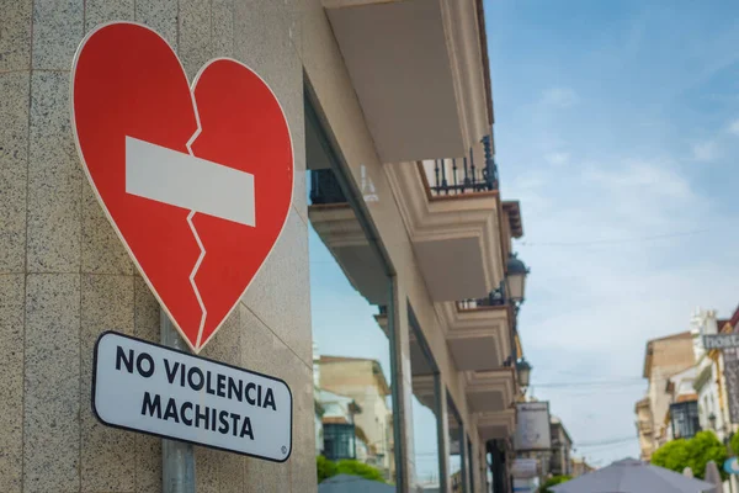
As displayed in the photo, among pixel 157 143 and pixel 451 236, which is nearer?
pixel 157 143

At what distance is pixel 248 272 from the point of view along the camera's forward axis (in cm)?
325

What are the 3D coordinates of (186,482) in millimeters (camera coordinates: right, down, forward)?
(-483, 623, 2818)

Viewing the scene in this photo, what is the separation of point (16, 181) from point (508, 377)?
817 inches

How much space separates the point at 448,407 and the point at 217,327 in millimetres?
14314

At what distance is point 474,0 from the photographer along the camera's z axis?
7336 millimetres

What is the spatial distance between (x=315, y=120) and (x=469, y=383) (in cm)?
1727

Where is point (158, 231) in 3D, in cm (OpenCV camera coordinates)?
(-56, -4, 285)

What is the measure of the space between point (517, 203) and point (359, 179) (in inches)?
862

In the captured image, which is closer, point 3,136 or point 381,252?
point 3,136

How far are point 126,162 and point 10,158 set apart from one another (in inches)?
23.5

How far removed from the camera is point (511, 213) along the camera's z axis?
30.0m

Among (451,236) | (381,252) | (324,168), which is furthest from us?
(451,236)

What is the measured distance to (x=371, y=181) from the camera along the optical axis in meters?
8.34

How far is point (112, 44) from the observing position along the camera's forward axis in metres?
2.90

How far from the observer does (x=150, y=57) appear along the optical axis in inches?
119

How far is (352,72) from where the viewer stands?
743cm

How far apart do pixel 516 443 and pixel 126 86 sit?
3757 centimetres

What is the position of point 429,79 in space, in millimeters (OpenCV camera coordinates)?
(430, -1201, 7684)

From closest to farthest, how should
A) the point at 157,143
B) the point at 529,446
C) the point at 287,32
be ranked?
the point at 157,143 → the point at 287,32 → the point at 529,446

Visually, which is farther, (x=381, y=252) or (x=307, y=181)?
(x=381, y=252)

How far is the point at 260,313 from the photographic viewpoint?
166 inches

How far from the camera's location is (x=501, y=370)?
23156 millimetres
